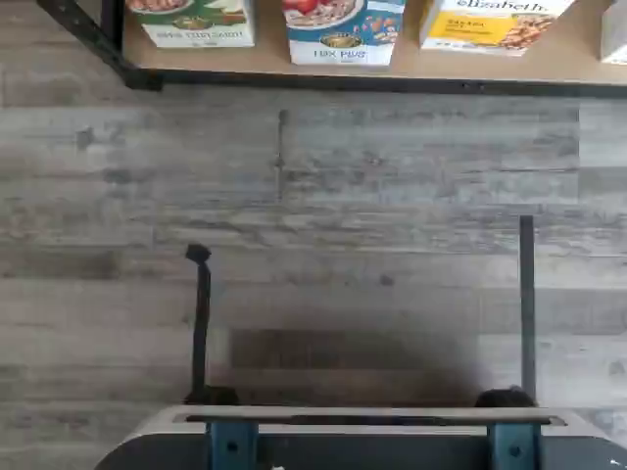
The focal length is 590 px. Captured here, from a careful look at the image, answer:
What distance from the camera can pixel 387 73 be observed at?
2.515ft

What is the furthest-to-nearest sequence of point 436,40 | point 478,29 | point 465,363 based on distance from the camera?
point 465,363 > point 436,40 > point 478,29

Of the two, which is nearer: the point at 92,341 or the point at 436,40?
the point at 436,40

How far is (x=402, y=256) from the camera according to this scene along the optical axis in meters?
0.837

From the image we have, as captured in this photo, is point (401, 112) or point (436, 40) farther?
point (401, 112)

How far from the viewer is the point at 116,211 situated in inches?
33.43

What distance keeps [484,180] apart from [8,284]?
2.279 ft

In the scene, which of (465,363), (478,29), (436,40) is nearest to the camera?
(478,29)

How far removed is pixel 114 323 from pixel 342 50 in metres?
0.493

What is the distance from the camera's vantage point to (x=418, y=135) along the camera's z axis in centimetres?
83.9

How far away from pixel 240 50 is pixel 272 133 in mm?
126

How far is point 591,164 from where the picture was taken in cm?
83.9

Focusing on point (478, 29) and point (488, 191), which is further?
point (488, 191)

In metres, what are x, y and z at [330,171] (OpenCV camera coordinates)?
(0.012, -0.105, 0.840)

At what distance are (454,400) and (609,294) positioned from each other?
265 millimetres

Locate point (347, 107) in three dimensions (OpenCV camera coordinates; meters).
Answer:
(0.036, -0.197, 0.842)

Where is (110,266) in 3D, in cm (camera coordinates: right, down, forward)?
(-30.3, 3.0, 85.0)

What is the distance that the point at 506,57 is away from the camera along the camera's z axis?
76.3cm

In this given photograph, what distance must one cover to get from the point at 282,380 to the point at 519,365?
13.18 inches

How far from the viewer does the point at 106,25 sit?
2.356ft

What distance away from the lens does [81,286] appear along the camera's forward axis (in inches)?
33.50

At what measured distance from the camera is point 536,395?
0.832 meters

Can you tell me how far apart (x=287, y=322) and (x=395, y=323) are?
15.3 centimetres
